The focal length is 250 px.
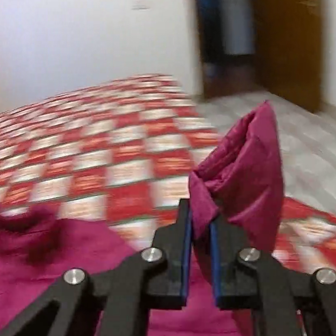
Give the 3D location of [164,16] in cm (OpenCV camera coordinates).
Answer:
(-6.1, -133.1, 193.7)

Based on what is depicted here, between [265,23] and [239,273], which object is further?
[265,23]

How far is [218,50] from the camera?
3.615m

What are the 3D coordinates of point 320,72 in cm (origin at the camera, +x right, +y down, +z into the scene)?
(124.6, -77.4, 168.2)

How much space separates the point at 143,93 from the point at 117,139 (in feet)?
1.380

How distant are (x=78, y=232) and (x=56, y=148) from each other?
41.2 centimetres

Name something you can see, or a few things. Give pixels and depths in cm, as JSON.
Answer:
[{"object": "open brown door", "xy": [290, 2], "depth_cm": 163.0}]

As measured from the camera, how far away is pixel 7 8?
5.047ft

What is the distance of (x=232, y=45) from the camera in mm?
3630

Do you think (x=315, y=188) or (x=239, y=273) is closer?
(x=239, y=273)

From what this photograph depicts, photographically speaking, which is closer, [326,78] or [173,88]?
[173,88]

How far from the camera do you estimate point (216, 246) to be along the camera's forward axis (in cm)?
9.0

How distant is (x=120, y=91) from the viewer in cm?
113.9

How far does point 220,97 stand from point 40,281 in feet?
8.626

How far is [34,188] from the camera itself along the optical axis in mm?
552

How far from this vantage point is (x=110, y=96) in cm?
109.2

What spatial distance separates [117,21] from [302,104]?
1.838 m

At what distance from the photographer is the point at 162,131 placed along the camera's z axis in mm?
690
